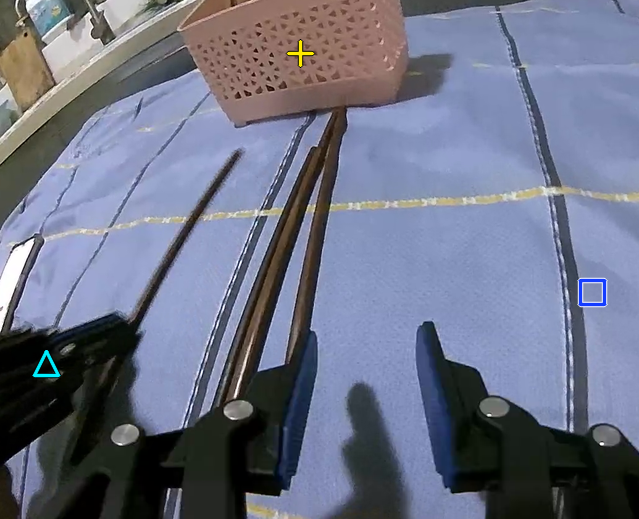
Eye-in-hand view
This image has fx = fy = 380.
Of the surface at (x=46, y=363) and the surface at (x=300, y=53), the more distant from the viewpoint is the surface at (x=300, y=53).
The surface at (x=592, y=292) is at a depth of 4.9 inches.
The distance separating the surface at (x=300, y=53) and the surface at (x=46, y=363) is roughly 9.7 inches.
